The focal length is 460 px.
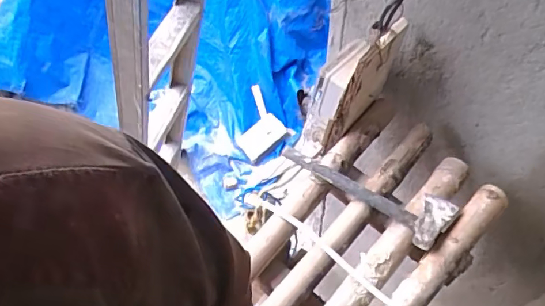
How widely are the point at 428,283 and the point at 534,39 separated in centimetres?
37.2

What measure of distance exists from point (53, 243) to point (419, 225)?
0.599m

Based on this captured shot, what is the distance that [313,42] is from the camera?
9.506 ft

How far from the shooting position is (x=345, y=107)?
0.757m

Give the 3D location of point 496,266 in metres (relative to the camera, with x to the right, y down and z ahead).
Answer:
(0.526, 0.265, 1.080)

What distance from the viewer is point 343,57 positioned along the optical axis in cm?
77.0

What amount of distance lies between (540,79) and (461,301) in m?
0.811

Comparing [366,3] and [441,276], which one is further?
[366,3]

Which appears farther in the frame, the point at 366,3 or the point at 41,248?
the point at 366,3

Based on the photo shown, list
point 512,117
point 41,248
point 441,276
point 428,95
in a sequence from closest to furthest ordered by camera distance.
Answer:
point 41,248
point 441,276
point 512,117
point 428,95

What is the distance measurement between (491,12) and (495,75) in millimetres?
108

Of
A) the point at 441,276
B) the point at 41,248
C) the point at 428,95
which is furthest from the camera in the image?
the point at 428,95

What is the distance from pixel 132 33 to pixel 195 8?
0.375 metres

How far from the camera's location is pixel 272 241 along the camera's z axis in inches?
28.48

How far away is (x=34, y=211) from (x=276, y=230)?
1.830 ft

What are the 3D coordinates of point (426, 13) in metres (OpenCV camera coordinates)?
(0.243, -0.220, 0.726)

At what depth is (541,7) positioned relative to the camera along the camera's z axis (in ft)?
1.960

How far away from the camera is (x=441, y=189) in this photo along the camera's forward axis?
0.752 m

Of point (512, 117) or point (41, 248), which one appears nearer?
point (41, 248)

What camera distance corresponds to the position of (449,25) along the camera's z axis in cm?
71.2

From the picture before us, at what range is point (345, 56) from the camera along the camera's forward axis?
30.33 inches

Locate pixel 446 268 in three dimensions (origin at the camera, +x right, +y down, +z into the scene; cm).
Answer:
(25.4, 16.9, 67.4)

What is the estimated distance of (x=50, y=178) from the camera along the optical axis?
18.9cm
